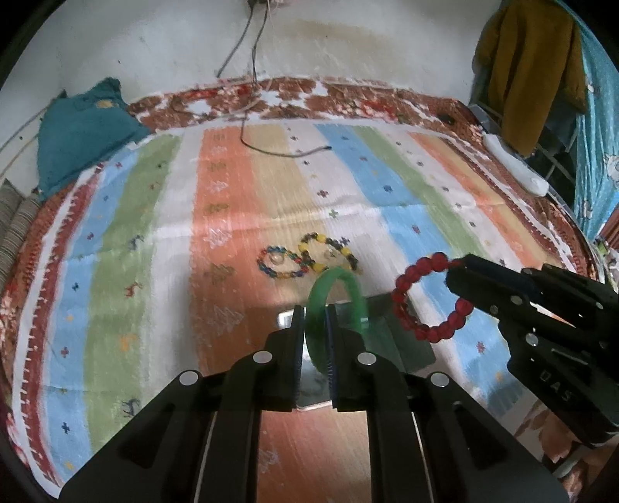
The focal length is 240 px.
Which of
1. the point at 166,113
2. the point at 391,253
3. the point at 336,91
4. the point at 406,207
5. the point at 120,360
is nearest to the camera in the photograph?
the point at 120,360

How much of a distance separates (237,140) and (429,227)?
1.598 feet

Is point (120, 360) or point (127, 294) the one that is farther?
point (127, 294)

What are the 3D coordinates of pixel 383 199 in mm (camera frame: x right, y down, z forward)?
(138, -111, 443)

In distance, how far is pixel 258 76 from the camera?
2.455ft

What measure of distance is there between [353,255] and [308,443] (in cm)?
26.2

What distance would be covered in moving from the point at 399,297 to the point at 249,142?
51.6 centimetres

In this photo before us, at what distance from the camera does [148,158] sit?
454 millimetres

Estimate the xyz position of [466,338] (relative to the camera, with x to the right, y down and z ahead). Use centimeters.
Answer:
(22.3, 12.1, 28.0)

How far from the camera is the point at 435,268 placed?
5.46 inches

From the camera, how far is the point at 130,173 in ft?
1.358

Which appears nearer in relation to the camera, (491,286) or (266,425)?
(491,286)

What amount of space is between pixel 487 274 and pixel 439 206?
0.423 m

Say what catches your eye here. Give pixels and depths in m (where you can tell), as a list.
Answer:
- tray [402,341]: 0.272 m
- bangle [336,300]
- striped cloth [128,271]: 0.276 m

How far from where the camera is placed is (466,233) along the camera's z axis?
430mm

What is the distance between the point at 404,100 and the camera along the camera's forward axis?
2.806 ft

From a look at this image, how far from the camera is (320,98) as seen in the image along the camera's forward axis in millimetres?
753

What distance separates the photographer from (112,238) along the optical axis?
30.5cm
